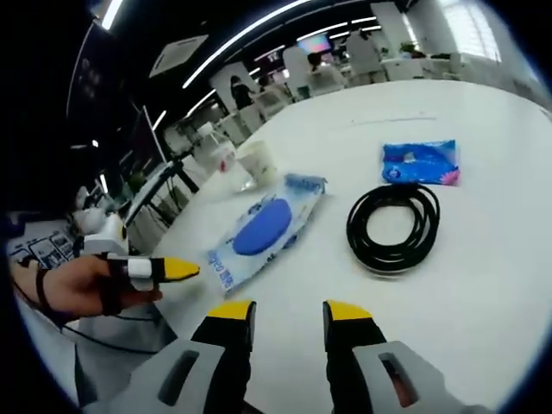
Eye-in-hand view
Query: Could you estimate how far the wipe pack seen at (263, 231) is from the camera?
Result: 0.267 m
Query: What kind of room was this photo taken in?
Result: It was taken in an open office with chairs and people in the background.
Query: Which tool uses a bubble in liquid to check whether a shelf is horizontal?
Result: A spirit level
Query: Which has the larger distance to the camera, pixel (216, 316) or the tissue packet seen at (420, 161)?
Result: the tissue packet seen at (420, 161)
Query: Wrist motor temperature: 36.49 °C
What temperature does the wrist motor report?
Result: 36.49 °C
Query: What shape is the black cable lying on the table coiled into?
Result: A ring
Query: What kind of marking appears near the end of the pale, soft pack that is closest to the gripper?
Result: Blue printed lettering
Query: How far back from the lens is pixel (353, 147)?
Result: 0.340 m
